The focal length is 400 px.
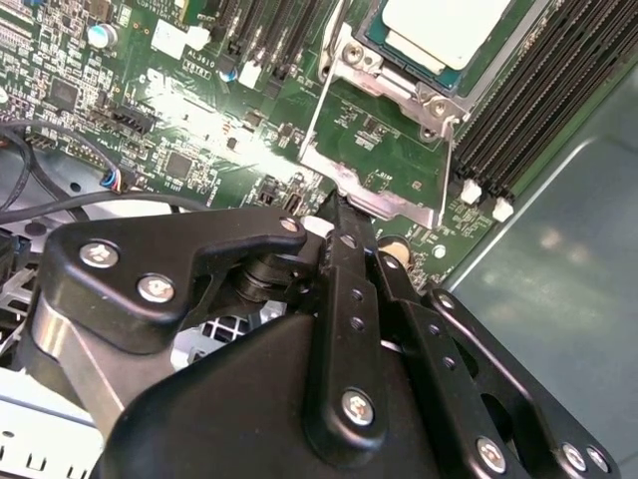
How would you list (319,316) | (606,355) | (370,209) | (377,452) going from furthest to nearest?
1. (606,355)
2. (370,209)
3. (319,316)
4. (377,452)

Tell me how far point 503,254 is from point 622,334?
108 mm

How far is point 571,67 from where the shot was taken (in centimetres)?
17.3

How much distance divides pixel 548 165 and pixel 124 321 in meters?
0.205

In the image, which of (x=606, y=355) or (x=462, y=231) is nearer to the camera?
(x=462, y=231)

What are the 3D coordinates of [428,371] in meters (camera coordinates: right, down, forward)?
(0.023, 0.027, 0.080)

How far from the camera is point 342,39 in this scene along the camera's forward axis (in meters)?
0.165

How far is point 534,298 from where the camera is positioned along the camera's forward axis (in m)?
0.226

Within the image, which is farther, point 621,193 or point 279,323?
point 621,193

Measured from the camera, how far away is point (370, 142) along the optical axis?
7.56 inches

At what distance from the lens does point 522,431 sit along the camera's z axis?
8.9 cm

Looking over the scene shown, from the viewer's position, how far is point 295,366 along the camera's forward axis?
0.073 metres

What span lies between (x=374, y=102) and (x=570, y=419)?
0.143 metres

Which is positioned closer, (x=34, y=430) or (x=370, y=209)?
(x=370, y=209)

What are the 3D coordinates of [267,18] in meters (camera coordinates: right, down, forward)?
(-0.020, -0.090, 0.162)

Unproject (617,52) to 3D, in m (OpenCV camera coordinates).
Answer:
(0.131, -0.081, 0.170)

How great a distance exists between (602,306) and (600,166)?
0.331ft

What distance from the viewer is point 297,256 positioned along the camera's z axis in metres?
0.113

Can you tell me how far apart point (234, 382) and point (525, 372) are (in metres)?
0.078

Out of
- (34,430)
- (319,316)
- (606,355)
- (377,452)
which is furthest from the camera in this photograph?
(606,355)

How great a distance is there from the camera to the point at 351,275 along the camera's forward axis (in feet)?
0.327

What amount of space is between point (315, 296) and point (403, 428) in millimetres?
37

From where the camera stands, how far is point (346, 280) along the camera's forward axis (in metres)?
0.096
